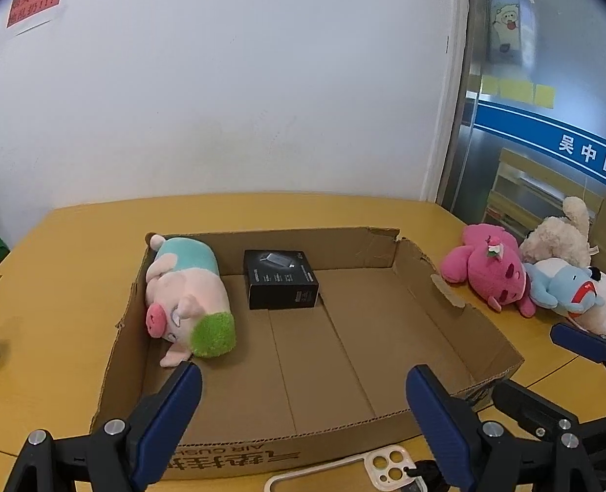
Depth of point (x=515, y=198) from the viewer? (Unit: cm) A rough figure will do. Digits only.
78

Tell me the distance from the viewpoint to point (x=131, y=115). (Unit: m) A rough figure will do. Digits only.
0.69

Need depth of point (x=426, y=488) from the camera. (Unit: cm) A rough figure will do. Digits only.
20

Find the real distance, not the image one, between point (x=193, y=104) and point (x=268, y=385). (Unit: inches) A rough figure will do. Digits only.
30

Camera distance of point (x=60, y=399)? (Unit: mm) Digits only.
233

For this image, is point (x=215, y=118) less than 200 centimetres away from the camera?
Yes

